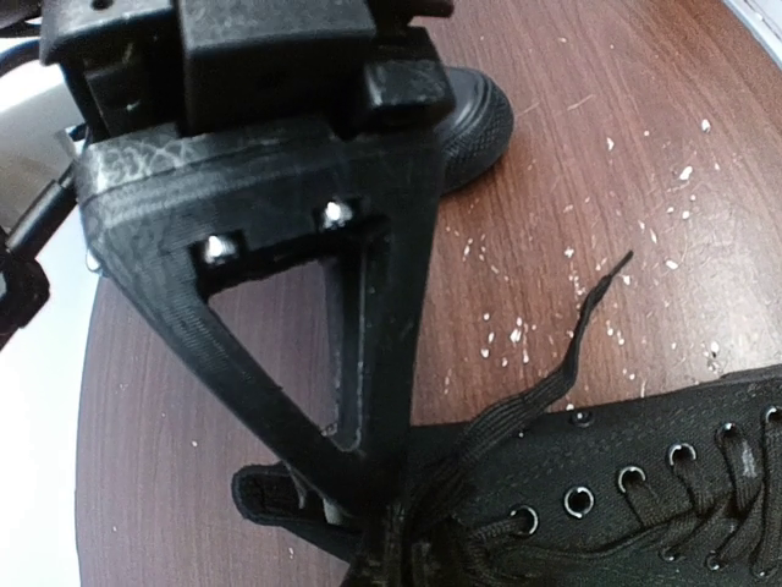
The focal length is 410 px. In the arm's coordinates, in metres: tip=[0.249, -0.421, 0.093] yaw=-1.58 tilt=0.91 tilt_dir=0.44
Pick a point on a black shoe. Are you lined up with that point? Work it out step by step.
Black shoe: pixel (477, 131)
Where the gripper would land, going straight down: (499, 493)
Offset right in the picture ≈ 0.014 m (as if seen from straight overhead; perspective puts the point's pixel left of the landing spot)
Offset up in the picture ≈ 0.155 m
Picture right, in the arm's axes = (cos(yaw), sin(yaw)) = (cos(-1.58), sin(-1.58)) = (-0.009, -1.000)
Picture up, in the arm's axes = (-sin(yaw), cos(yaw)) = (1.000, -0.009)
Move = offset right × picture right + offset up × picture up = 0.014 × (-0.009, -1.000) + 0.155 × (1.000, -0.009) = (0.155, -0.015) m
Goal = tip + move = (0.249, -0.421) + (0.155, -0.015) = (0.404, -0.436) m
Length of the move = √(0.155² + (-0.015)²) = 0.156 m
Lined up (within 0.02 m)? 0.156 ≥ 0.02, so no
